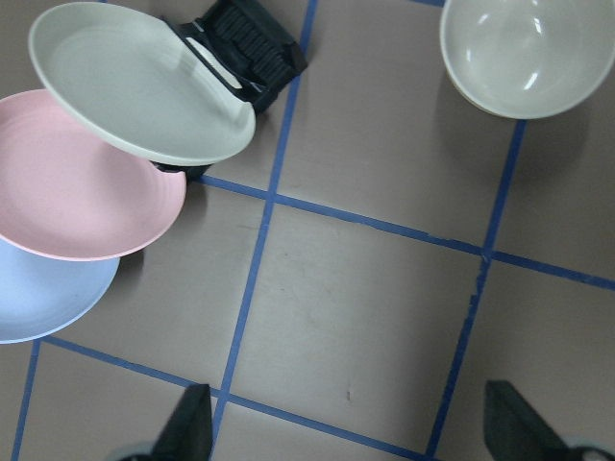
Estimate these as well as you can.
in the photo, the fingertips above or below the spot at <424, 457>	above
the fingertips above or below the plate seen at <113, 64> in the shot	below
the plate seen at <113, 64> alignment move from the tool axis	left 8 in and up 7 in
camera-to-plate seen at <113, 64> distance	16 in
